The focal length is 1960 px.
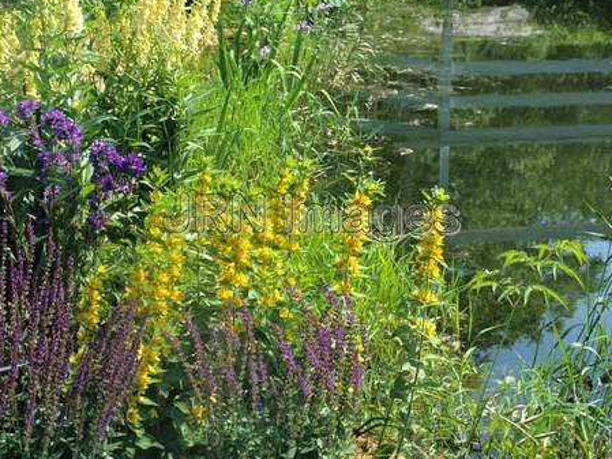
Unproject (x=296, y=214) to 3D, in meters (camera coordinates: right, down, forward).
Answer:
(-0.03, -0.04, 5.45)

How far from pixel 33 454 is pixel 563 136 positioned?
26.6 ft

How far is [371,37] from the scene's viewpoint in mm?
15110

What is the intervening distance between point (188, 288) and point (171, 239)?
47 centimetres

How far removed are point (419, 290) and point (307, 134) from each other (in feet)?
13.7

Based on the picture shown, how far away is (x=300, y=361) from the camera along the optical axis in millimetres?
5059

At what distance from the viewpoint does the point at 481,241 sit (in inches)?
358

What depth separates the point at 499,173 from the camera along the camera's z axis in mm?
10877

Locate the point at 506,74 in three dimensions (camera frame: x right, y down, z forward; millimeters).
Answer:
(1518, -1178, 14813)

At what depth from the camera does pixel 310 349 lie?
4512 millimetres

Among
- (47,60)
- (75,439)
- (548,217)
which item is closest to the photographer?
(75,439)

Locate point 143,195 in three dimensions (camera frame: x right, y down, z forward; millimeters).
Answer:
(-545, -114, 6570)

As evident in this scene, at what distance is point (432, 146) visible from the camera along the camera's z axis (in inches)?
455

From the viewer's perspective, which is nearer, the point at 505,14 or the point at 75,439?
the point at 75,439

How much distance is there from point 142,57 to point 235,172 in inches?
55.9

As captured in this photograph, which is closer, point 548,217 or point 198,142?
point 198,142

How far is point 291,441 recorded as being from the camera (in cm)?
445

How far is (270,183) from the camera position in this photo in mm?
8043

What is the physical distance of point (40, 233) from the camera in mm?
5702

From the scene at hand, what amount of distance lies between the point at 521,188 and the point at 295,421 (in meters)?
6.04

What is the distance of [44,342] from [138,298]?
0.47 meters

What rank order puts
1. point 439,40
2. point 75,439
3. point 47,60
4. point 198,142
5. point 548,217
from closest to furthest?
point 75,439 → point 47,60 → point 198,142 → point 548,217 → point 439,40

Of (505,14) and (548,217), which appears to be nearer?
(548,217)
